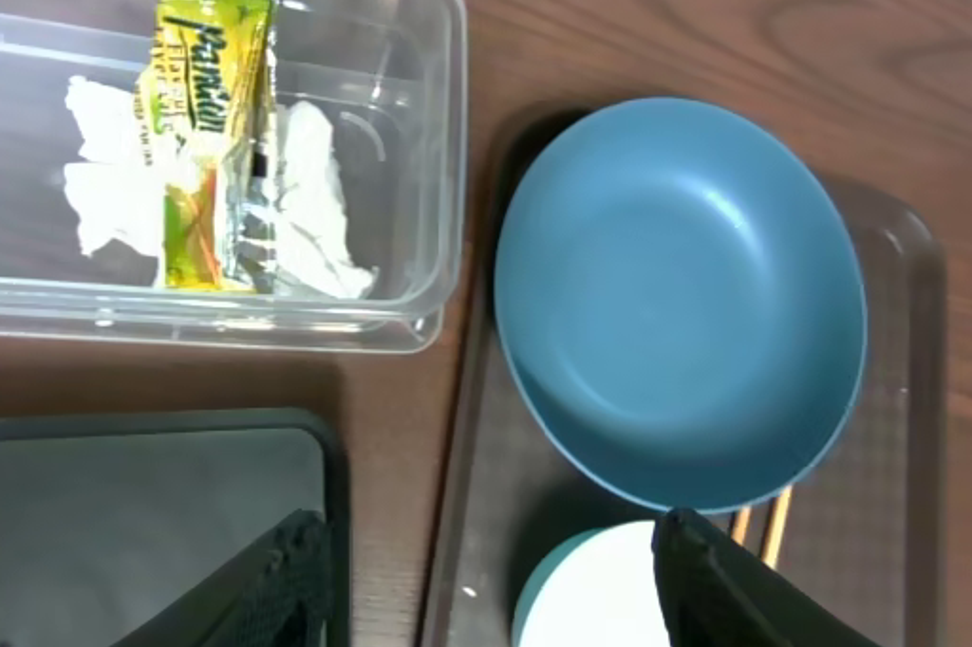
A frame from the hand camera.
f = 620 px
### If the gripper travels 30 centimeters the way it's pointing, do its fingertips pass the point level with the snack wrapper at (204, 154)?
Yes

### Looking at the image, is the snack wrapper at (204, 154) to the left or to the right of the gripper's fingertips?
left

### So, are my fingers currently left of the paper scraps at (323, 192)?
No

